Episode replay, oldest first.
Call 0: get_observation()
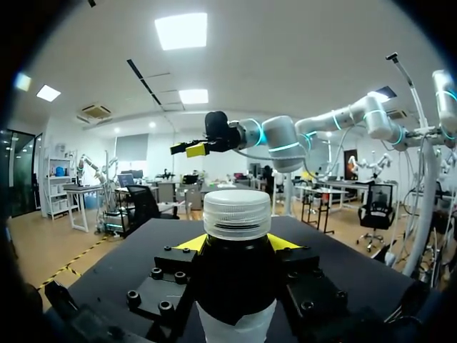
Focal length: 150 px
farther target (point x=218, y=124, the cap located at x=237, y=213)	Point x=218, y=124.
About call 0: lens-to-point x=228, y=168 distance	461.4 cm.
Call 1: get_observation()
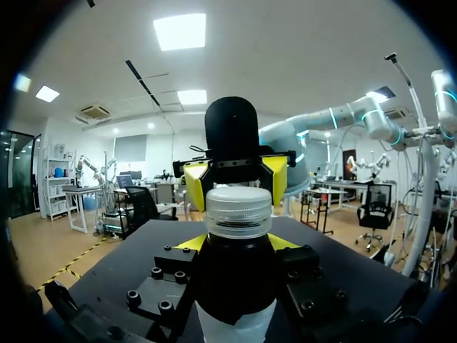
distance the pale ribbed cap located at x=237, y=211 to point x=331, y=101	361.1 cm.
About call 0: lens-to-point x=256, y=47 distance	131.7 cm.
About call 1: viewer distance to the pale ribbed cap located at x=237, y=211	7.9 cm.
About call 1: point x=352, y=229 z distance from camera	240.7 cm.
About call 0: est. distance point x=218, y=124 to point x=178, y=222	45.3 cm.
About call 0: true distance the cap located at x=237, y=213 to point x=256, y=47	202.9 cm.
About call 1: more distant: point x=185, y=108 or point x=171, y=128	Point x=171, y=128.
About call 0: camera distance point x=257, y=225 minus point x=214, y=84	-214.8 cm.
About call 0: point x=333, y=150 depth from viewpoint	479.3 cm.
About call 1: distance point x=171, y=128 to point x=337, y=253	466.2 cm.
